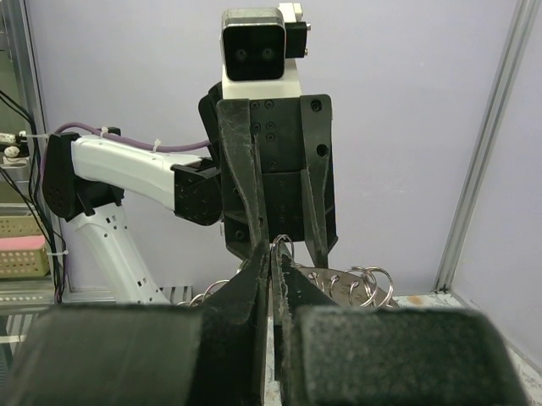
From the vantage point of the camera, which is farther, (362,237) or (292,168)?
(362,237)

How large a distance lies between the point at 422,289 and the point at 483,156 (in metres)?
0.418

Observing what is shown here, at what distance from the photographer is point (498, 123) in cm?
80.5

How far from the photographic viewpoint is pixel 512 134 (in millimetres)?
767

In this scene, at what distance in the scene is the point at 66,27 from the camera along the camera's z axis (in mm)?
612

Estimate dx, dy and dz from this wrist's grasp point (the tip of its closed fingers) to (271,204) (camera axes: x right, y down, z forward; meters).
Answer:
(-0.001, -0.020, 0.081)

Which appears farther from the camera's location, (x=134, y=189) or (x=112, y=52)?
(x=112, y=52)

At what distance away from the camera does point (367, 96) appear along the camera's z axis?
0.754 m

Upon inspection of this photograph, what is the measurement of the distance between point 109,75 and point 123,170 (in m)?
0.363

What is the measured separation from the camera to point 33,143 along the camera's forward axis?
0.652m

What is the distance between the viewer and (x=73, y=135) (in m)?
0.420

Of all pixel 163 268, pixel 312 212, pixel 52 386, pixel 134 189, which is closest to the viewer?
pixel 52 386

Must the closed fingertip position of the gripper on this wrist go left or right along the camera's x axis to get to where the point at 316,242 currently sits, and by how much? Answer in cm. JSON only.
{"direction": "right", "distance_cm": 2.3}

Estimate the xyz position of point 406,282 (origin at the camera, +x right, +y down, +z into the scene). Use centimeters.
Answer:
(38.7, 22.1, 96.8)

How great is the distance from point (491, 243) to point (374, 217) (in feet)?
0.959

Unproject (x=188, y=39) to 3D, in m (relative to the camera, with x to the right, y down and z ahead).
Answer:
(-0.170, -0.333, 0.653)

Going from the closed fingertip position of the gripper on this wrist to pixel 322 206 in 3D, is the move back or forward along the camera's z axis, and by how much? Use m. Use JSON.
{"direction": "forward", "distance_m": 0.036}

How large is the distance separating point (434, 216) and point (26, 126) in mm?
976

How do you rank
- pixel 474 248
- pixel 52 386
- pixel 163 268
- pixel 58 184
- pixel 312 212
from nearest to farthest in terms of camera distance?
pixel 52 386
pixel 312 212
pixel 58 184
pixel 163 268
pixel 474 248

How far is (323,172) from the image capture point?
0.658 feet

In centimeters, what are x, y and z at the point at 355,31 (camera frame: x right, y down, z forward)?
(17.3, -37.3, 70.0)

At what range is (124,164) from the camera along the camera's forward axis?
1.300 feet

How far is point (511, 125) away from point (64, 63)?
3.203 ft

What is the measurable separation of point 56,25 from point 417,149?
814 millimetres

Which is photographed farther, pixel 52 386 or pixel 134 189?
pixel 134 189

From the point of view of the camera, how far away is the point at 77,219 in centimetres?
45.9

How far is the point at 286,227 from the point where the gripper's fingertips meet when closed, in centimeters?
8.5
